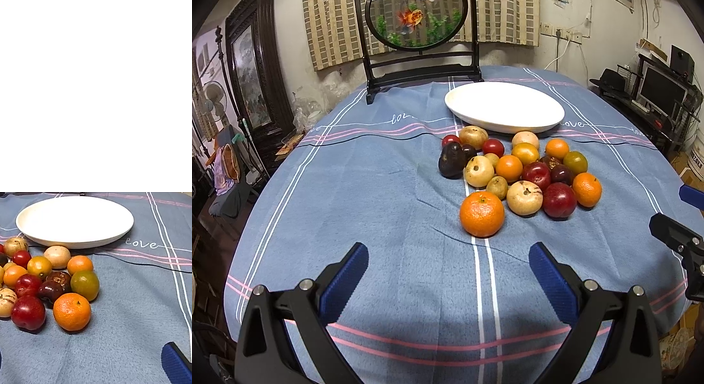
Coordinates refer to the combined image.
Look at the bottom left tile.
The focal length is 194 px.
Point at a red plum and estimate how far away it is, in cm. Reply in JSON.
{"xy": [28, 313], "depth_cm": 21.2}
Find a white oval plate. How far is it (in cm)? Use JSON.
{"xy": [52, 209], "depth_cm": 47.5}
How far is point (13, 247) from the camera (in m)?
0.323
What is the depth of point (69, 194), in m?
0.616
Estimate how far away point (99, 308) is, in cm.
25.3
